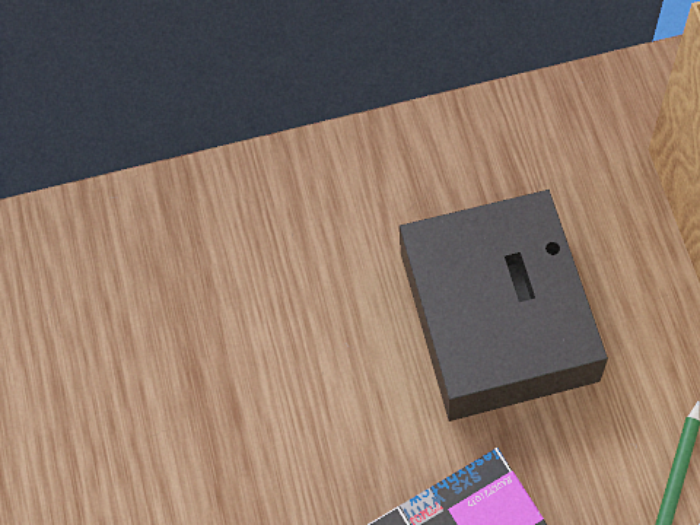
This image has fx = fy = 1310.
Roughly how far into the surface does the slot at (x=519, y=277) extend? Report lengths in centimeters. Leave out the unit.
1.5

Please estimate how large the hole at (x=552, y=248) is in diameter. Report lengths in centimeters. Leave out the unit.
0.8

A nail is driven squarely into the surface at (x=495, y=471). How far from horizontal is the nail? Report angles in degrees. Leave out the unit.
90

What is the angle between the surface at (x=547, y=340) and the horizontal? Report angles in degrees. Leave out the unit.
0

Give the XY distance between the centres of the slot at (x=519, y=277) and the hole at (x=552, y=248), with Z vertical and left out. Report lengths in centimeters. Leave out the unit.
2.6

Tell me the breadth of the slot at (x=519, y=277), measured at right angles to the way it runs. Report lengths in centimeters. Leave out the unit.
1.0

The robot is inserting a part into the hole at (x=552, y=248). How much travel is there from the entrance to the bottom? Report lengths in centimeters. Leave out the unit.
1.3

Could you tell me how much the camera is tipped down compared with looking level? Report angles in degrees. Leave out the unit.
65

